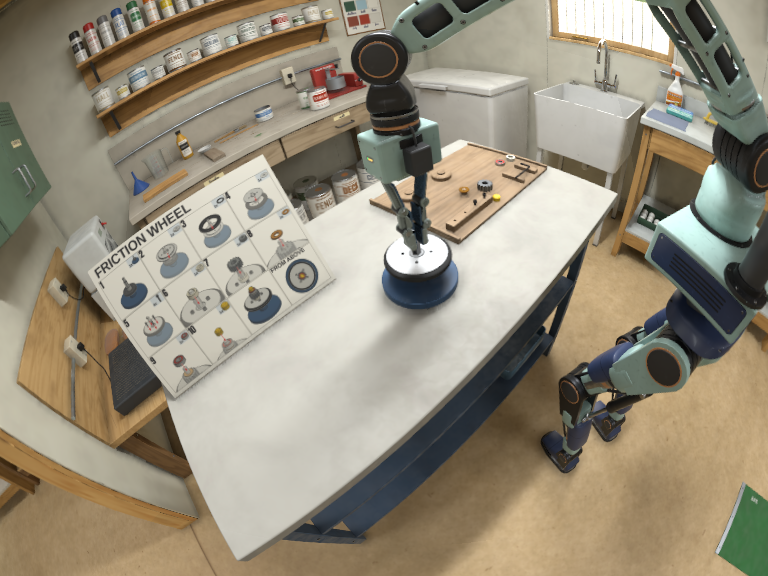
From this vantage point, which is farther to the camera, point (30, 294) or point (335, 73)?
point (335, 73)

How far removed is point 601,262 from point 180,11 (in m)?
2.840

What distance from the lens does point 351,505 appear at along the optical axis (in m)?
0.675

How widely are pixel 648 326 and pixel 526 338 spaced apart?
379 mm

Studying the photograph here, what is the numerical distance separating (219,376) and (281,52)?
211.5cm

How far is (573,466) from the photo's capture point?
972mm

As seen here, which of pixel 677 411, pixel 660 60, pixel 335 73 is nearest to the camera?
pixel 677 411

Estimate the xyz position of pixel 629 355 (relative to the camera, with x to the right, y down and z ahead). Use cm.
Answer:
(50.3, 13.8, 53.9)

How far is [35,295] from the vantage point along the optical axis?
833 mm

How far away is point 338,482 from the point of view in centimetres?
40.6

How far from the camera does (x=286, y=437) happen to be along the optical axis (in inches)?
18.31

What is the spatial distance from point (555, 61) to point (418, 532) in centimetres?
275.9

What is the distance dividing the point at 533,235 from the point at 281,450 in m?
0.659

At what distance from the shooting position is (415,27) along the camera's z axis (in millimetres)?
280

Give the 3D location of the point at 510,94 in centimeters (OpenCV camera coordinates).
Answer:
(83.0, -127.0, 180.5)

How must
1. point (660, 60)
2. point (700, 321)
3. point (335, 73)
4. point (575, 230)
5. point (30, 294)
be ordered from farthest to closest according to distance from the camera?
point (335, 73)
point (660, 60)
point (30, 294)
point (575, 230)
point (700, 321)

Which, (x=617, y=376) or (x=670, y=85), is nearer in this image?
(x=617, y=376)

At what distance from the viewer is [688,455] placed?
0.855 metres

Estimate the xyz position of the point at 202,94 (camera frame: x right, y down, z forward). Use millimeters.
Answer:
(-1116, -1190, 1578)

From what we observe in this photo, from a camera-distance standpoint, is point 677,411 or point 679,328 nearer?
point 679,328

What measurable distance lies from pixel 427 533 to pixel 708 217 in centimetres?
124.4

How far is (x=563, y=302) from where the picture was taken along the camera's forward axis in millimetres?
1117

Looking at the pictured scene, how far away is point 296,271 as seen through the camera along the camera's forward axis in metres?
0.647
